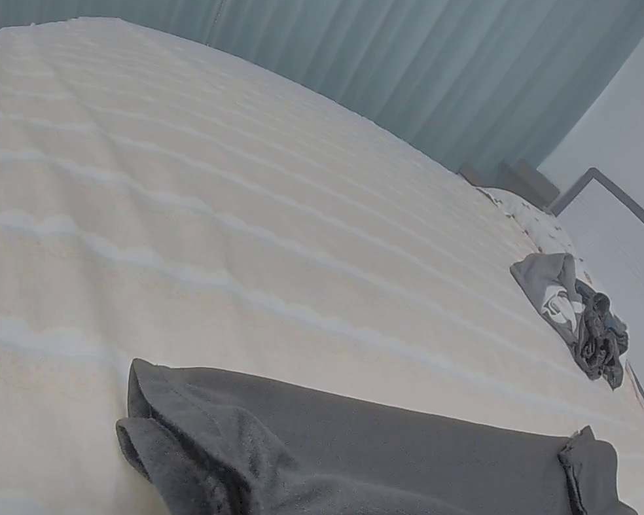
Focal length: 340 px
**Question:** The point at (233, 127) is how far from the camera? Tell me briefly.
**Answer:** Roughly 450 mm.

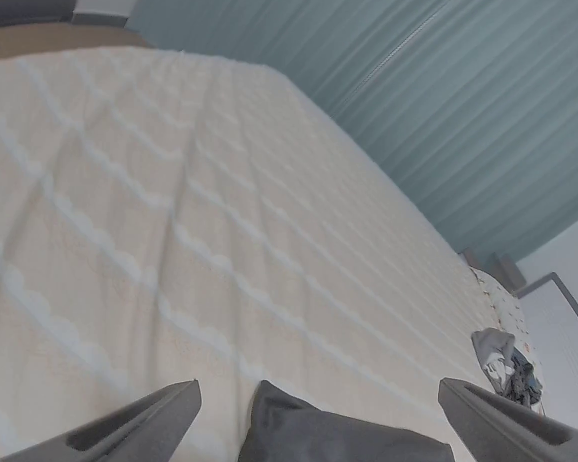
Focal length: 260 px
**Question:** The point at (526, 120) is how far from the camera? Tell me briefly.
**Answer:** Roughly 1108 mm.

